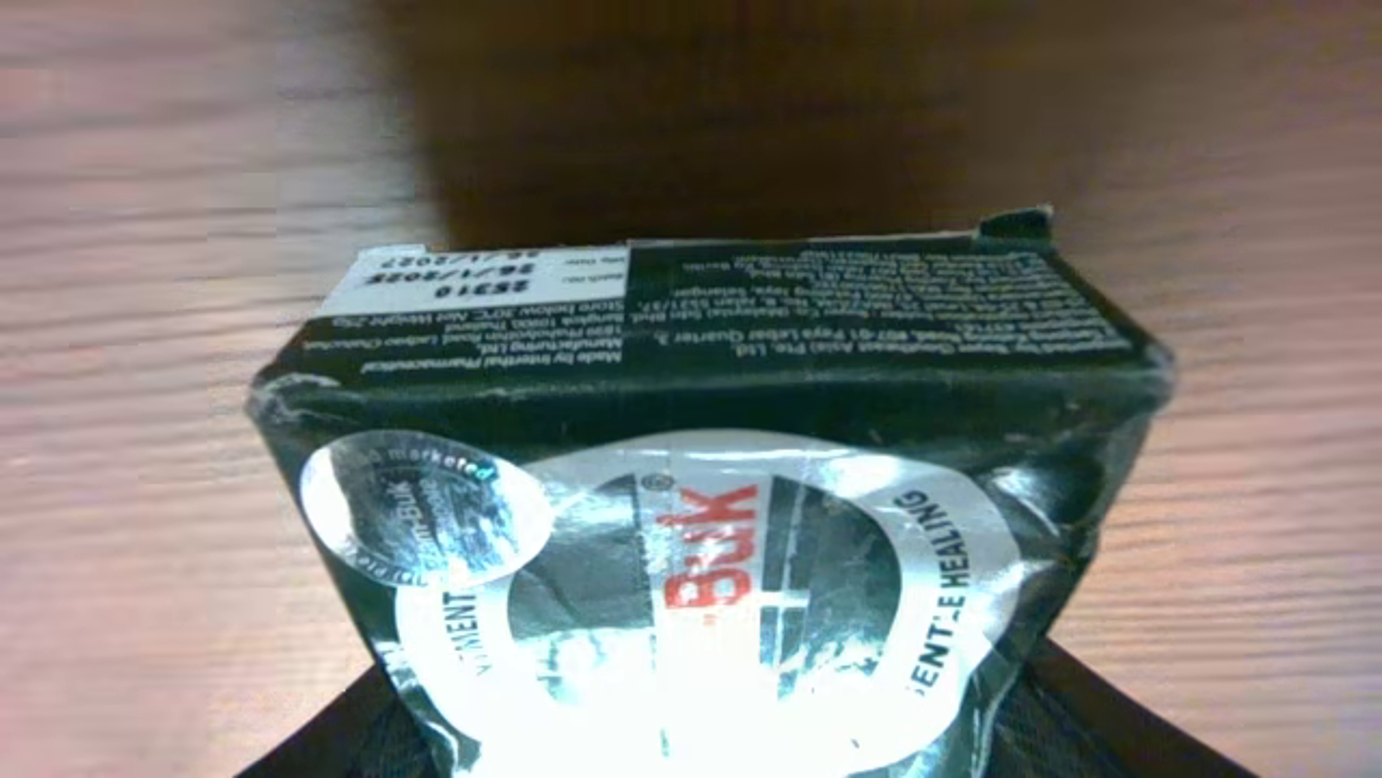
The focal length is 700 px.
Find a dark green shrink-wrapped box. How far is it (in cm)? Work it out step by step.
Pixel: (702, 476)
Edge pixels: (314, 532), (1116, 486)
Span in pixels = √((1116 - 314)² + (532 - 486)²) = 803 px
True span ≈ 6.1 cm
Distance from the camera = focal length · true span / span in pixels = 700 · 6.1 / 803 = 5.3 cm
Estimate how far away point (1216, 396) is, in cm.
9.4
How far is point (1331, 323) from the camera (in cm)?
8.7
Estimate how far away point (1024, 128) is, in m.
0.072
